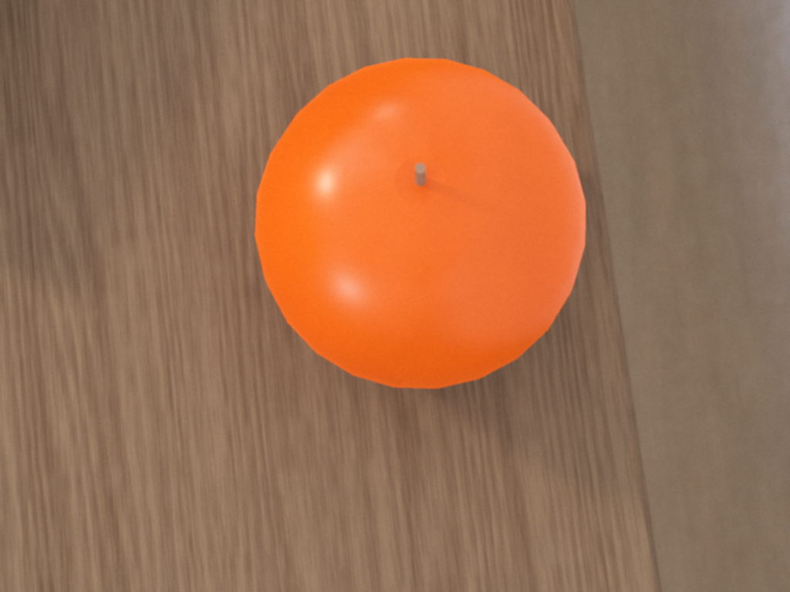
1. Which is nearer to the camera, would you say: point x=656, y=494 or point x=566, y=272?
Point x=566, y=272.
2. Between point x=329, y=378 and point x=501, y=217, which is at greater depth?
Point x=329, y=378.
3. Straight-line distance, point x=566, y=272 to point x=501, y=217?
2.7 cm.
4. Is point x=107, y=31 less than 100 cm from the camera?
Yes.
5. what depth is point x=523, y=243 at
39.7 cm.
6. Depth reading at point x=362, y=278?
39.4 cm.
